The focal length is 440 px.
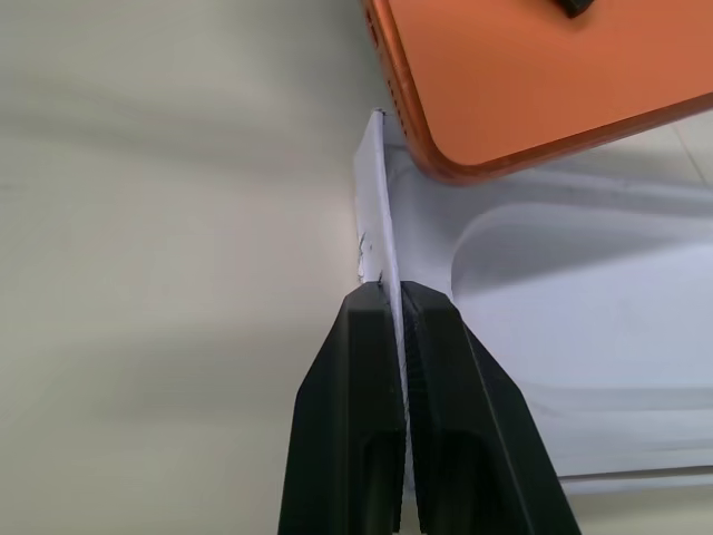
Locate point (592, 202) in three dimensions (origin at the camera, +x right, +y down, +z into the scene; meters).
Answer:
(0.076, -0.020, 0.137)

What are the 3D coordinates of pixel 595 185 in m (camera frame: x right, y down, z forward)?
(0.078, -0.026, 0.139)

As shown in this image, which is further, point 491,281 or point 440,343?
point 491,281

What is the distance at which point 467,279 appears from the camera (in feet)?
0.376

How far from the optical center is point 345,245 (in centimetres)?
11.5

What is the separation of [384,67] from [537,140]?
1.37 inches

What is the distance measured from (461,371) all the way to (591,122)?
0.065 meters

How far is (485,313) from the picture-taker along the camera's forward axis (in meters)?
0.113

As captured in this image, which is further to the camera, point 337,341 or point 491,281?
point 491,281

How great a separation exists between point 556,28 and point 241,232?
0.087 metres

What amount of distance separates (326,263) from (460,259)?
0.035 metres

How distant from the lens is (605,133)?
3.72 inches

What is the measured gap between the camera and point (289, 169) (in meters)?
0.121

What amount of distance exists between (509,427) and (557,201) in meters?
0.091

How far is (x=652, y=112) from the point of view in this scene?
99 millimetres

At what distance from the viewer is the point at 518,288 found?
0.391ft

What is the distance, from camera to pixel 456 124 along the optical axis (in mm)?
86

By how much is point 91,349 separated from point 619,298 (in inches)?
5.58

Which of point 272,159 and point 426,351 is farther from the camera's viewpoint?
point 272,159

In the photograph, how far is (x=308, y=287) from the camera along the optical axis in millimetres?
108

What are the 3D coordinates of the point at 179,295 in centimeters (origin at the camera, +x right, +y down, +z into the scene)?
(-3.8, 0.6, 9.9)
